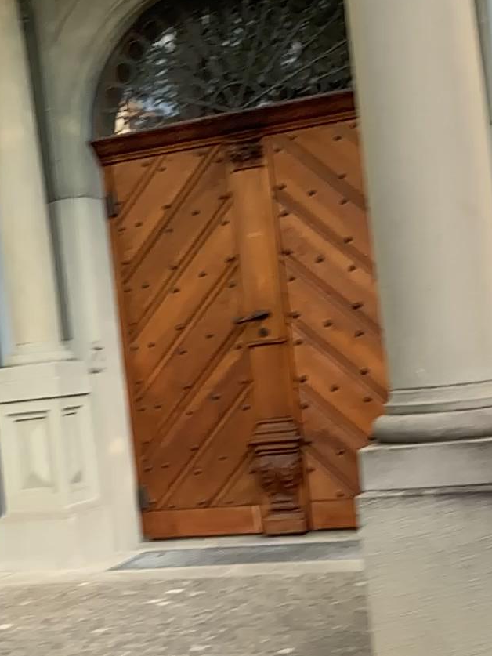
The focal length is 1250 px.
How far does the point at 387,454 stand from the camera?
296 centimetres

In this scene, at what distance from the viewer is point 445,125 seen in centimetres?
298

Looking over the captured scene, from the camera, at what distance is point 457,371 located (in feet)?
9.71

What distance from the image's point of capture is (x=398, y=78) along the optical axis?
2.99 meters

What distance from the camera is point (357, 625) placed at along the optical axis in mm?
4435

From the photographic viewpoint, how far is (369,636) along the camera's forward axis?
3.03 meters
